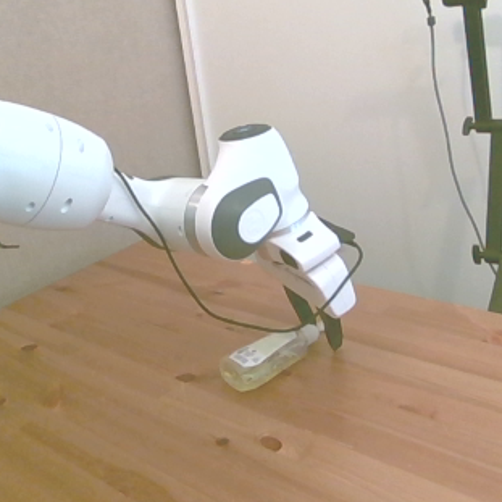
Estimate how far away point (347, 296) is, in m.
0.802
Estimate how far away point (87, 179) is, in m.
0.574
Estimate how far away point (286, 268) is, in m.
0.876
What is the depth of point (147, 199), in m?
0.785
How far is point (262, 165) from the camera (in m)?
0.768
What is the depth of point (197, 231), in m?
0.738
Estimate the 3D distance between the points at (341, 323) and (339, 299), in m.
0.093
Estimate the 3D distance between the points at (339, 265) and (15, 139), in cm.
43.3
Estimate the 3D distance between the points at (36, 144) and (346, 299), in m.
0.441
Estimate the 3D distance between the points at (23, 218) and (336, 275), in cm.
39.6
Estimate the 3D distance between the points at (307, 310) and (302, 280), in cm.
12.5
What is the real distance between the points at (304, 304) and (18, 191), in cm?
52.6
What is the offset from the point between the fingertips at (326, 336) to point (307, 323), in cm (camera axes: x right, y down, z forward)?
-2.6, -1.4, 2.1
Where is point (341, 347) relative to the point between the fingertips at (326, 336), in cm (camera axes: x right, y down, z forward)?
1.5, 0.6, -3.9
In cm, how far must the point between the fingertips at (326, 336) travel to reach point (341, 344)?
4.4
